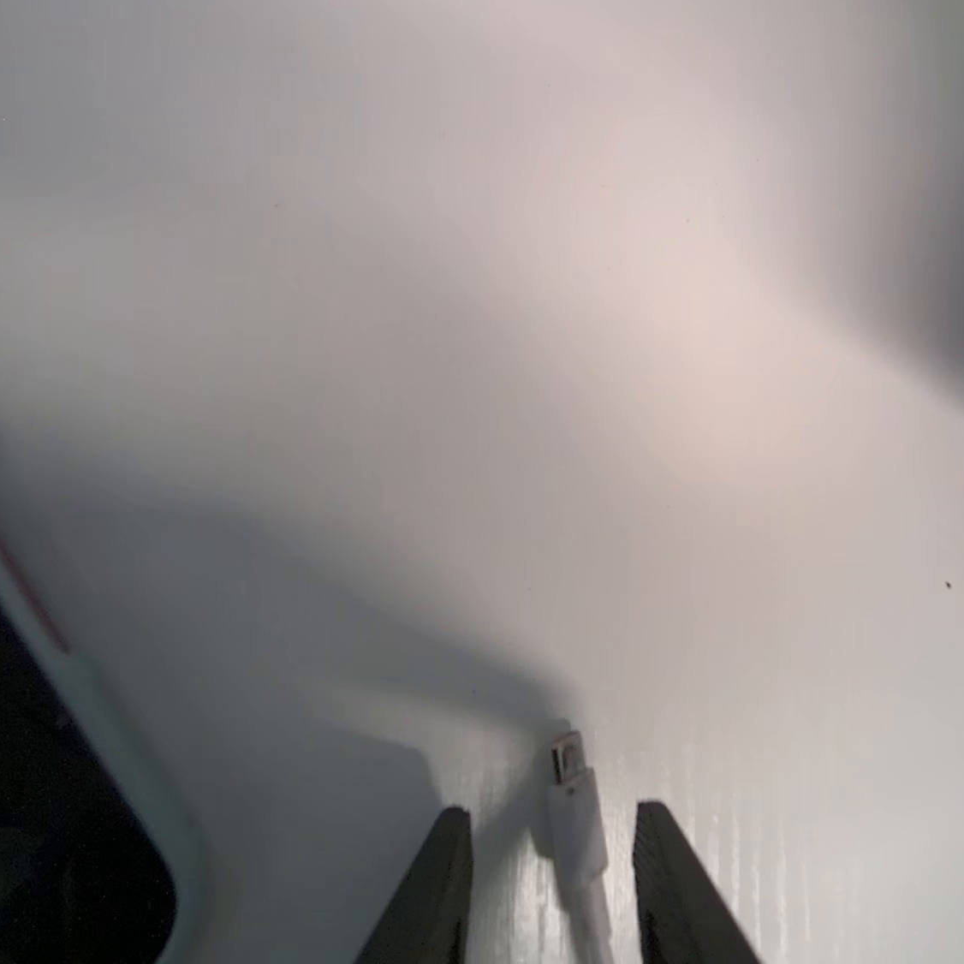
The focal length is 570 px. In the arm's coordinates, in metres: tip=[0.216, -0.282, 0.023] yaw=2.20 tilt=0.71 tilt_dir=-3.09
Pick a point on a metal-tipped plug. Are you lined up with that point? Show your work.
Metal-tipped plug: pixel (565, 760)
Spot straight below the gripper: (532, 790)
Offset right in the picture ~ 0.005 m
Offset up in the picture ~ 0.005 m
Picture right, in the arm's axes = (cos(yaw), sin(yaw)) = (cos(2.20), sin(2.20)) = (-0.589, 0.808)
Picture up, in the arm's axes = (-sin(yaw), cos(yaw)) = (-0.808, -0.589)
Move = offset right * picture right + offset up * picture up = 0.005 * (-0.589, 0.808) + 0.005 * (-0.808, -0.589) = (-0.007, 0.001) m
Goal = tip + move = (0.216, -0.282) + (-0.007, 0.001) = (0.209, -0.281) m
Length of the move = sqrt((-0.007)**2 + 0.001**2) = 0.007 m
Lined up (within 0.02 m)? 0.007 < 0.02, so yes
